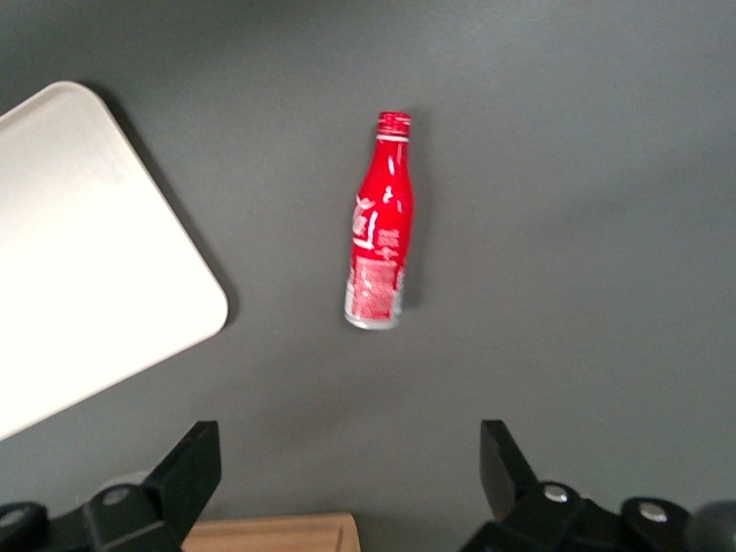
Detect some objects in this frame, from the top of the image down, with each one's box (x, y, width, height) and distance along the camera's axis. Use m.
white tray: [0, 82, 228, 357]; 0.450 m
red bottle: [345, 112, 69, 218]; 0.373 m

